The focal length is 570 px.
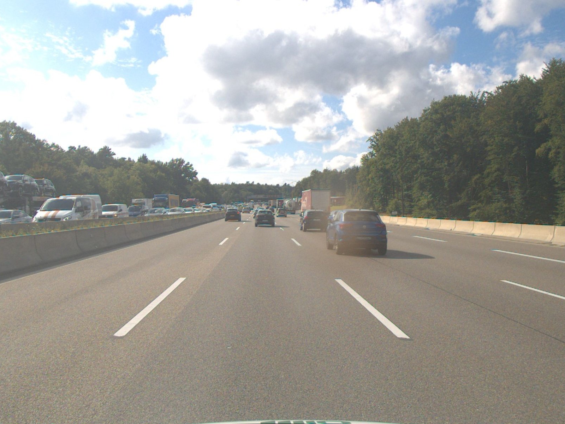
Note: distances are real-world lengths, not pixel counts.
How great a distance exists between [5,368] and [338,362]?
3254 millimetres

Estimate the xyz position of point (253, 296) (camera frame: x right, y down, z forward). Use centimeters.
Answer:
(-52, 145, 1026)

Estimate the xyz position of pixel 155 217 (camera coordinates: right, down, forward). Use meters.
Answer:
(-7.91, 0.35, 35.52)

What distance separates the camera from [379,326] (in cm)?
759

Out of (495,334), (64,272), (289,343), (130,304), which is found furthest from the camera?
(64,272)

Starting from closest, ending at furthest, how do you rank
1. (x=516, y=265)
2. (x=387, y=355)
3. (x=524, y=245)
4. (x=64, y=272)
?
(x=387, y=355)
(x=64, y=272)
(x=516, y=265)
(x=524, y=245)

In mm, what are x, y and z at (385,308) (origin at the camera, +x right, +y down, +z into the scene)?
(1610, 1438, 8960)

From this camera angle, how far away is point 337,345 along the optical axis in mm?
6501

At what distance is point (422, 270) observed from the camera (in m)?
15.0

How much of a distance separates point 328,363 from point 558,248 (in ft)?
67.9

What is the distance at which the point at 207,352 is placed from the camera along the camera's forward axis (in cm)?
620

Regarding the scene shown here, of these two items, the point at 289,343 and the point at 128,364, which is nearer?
the point at 128,364

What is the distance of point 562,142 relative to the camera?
237 feet

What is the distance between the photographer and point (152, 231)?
3176 centimetres

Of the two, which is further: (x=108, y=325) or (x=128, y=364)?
(x=108, y=325)

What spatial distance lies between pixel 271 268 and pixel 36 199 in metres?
31.9

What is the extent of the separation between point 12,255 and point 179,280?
184 inches

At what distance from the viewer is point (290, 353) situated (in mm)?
6135

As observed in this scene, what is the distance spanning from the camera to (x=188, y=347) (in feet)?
21.0

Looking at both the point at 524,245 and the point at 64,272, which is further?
the point at 524,245

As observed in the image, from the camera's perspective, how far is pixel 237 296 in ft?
33.2

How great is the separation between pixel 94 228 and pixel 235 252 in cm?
541

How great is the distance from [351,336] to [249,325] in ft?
4.64
